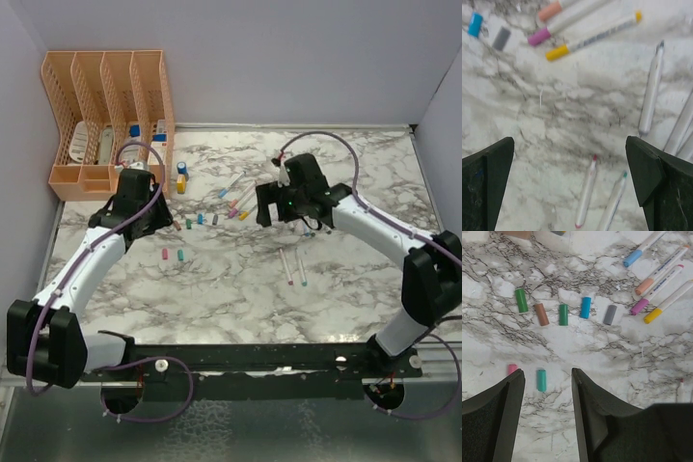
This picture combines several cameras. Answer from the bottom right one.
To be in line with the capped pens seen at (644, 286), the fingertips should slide fifteen centimetres to the right.
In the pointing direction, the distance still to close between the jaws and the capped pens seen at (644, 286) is nineteen centimetres.
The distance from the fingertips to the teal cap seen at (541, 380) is thirteen centimetres.
